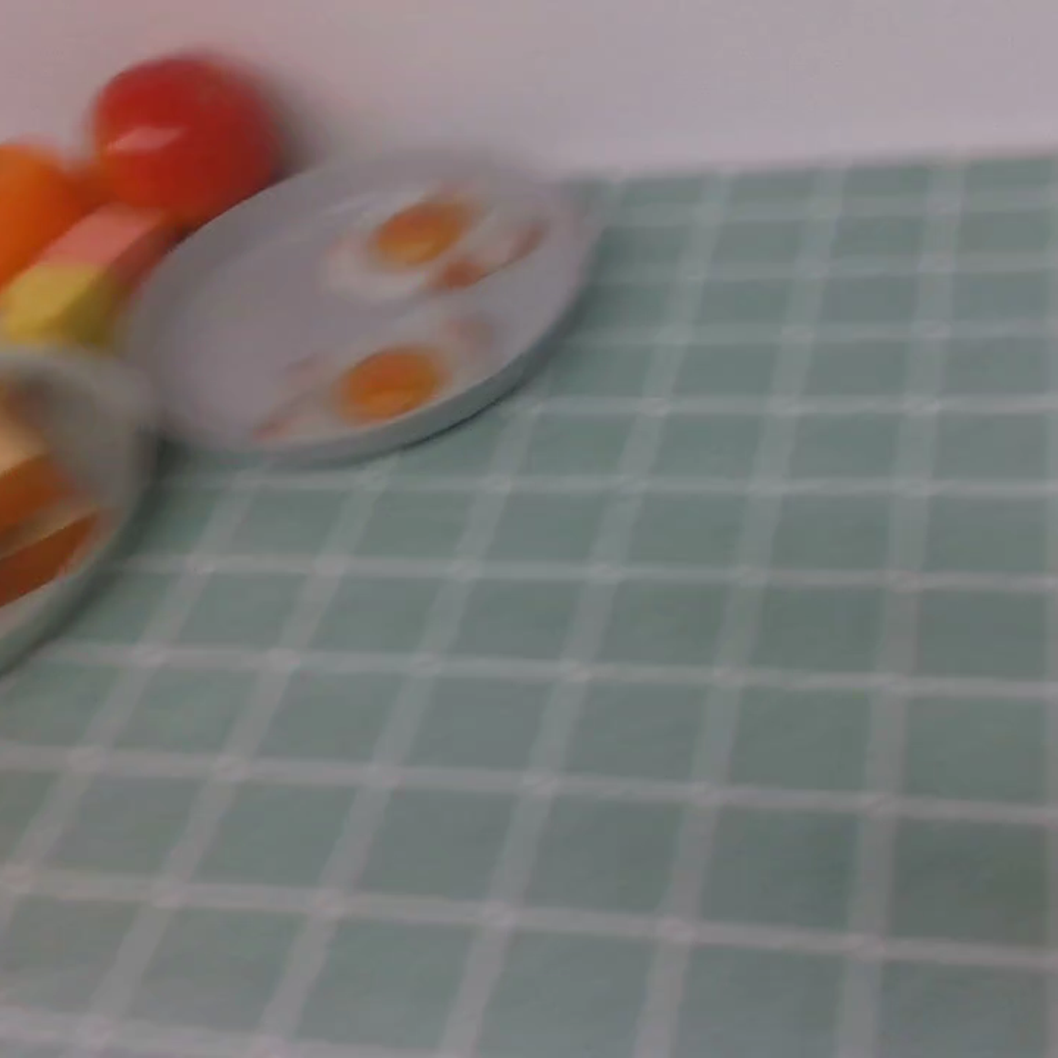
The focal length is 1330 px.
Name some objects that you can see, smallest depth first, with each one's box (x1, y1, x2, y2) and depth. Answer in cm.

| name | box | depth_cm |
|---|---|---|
| orange fruit | [338, 345, 447, 423] | 50.2 |
| fried egg | [254, 314, 492, 444] | 50.9 |
| red apple | [91, 54, 279, 228] | 55.9 |
| gray plate | [123, 151, 597, 463] | 56.0 |
| fried egg | [326, 188, 482, 300] | 56.6 |

